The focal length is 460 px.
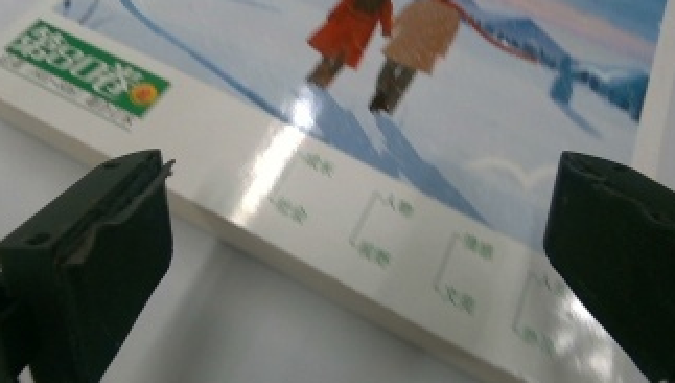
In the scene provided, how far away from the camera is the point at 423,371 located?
4.65 inches

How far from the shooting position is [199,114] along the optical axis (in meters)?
0.123

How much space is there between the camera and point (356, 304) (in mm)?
116

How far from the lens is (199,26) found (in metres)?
0.136

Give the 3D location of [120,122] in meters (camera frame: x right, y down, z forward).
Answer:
(-0.058, -0.019, 0.120)

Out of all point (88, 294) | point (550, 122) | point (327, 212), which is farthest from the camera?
point (550, 122)

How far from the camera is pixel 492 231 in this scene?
0.118 m

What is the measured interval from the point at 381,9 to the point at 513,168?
0.220 feet

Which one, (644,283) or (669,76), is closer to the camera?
(644,283)

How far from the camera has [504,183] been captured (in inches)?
4.91

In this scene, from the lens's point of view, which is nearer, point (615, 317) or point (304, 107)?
point (615, 317)

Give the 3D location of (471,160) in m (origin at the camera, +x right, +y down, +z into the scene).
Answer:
(0.037, -0.009, 0.127)

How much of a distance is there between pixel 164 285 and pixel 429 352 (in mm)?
72

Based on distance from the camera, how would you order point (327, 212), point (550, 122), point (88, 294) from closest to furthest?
point (88, 294)
point (327, 212)
point (550, 122)

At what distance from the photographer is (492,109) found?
0.443 ft

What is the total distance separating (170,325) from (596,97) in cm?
14.2

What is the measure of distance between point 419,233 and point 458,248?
0.011 meters

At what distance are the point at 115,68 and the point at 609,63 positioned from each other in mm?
154

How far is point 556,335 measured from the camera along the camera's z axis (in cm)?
10.9

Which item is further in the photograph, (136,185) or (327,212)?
(327,212)

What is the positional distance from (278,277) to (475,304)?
0.051 meters

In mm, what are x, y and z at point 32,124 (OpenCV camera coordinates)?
(-87, -19, 126)

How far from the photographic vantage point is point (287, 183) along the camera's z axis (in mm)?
118
